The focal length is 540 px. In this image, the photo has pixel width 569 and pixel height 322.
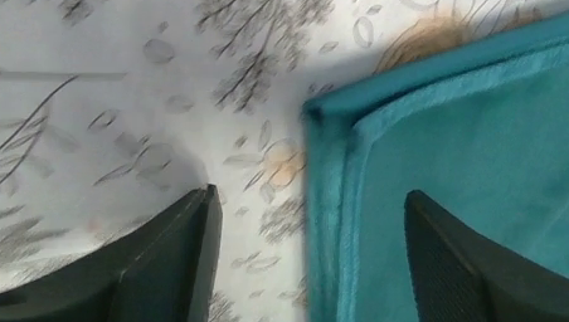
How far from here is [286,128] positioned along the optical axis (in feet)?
0.51

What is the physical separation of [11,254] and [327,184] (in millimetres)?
86

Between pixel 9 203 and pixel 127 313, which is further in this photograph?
pixel 9 203

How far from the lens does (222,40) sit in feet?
0.42

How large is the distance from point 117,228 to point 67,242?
0.01m

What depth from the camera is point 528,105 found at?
193mm

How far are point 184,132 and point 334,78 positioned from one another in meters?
0.04

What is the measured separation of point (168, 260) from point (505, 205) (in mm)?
173

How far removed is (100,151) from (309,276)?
9.5cm

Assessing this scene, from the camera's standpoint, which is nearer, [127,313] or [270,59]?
[127,313]

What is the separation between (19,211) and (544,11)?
17.0 cm

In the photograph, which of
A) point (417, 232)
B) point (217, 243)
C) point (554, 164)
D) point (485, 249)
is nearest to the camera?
point (485, 249)

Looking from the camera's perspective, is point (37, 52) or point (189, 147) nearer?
point (37, 52)

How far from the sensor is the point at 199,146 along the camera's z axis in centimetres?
14.3

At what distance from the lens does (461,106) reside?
6.92 inches

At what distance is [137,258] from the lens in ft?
0.31

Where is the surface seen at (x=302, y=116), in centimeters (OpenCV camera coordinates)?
(0.5, -1.3, 15.4)

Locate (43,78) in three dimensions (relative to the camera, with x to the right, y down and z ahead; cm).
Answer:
(-5.0, -1.7, 11.5)

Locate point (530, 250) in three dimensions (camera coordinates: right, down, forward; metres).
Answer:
(0.124, 0.045, 0.267)

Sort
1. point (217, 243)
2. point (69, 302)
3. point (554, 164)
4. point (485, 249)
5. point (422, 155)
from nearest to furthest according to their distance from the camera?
point (69, 302)
point (485, 249)
point (217, 243)
point (422, 155)
point (554, 164)

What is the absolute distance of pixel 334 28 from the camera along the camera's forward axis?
141 millimetres

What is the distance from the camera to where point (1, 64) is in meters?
0.11

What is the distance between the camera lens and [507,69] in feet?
0.55
